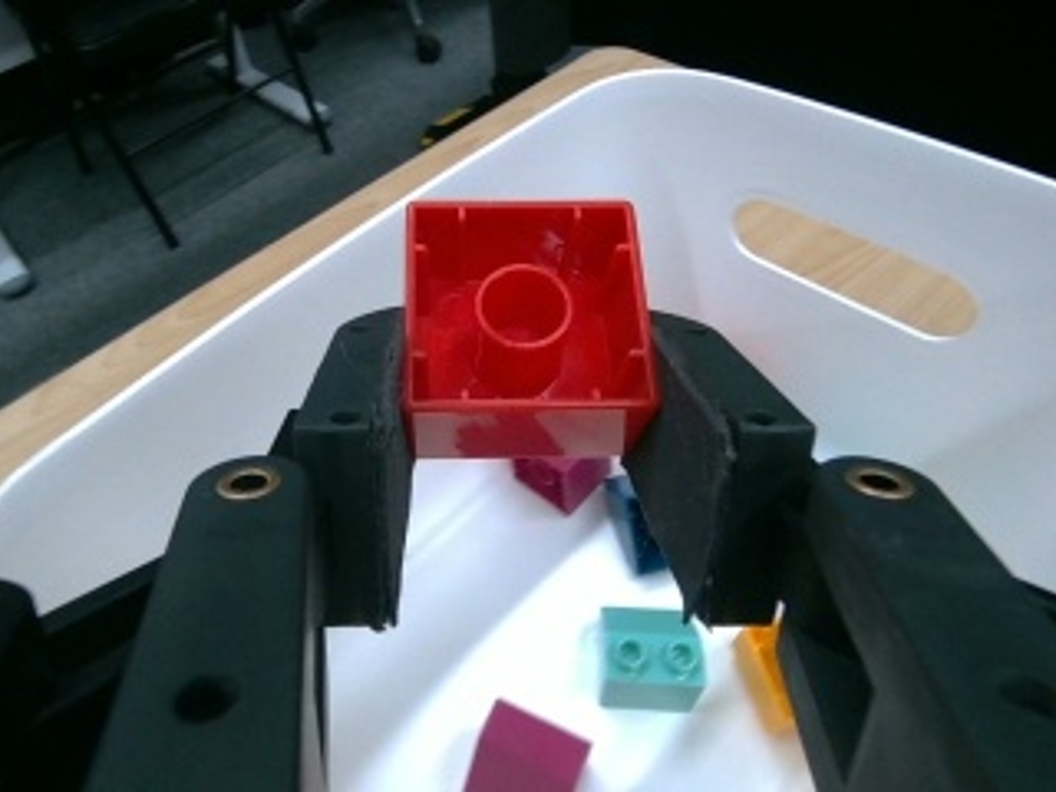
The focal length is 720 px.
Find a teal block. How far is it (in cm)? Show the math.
Position in the image: (651, 645)
Edge pixels: (602, 660), (701, 660)
Size in pixels = 701 - 602 = 99 px
True size ≈ 3.1 cm
Distance from the camera = focal length · true size / size in pixels = 720 · 3.1 / 99 = 22.5 cm
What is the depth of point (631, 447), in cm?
11.0
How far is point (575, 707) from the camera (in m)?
0.251
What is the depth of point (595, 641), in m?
0.265
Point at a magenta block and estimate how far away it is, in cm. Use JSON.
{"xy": [529, 757], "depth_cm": 20.8}
